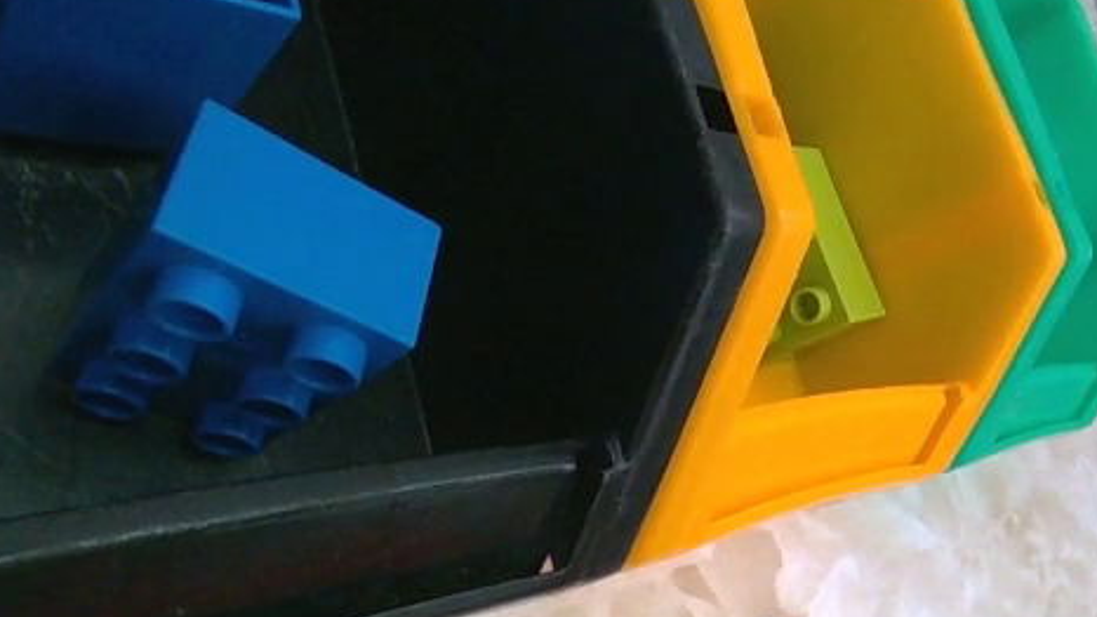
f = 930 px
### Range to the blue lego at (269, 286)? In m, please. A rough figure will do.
0.11

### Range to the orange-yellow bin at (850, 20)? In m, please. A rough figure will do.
0.24

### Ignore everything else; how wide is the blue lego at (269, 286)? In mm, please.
31

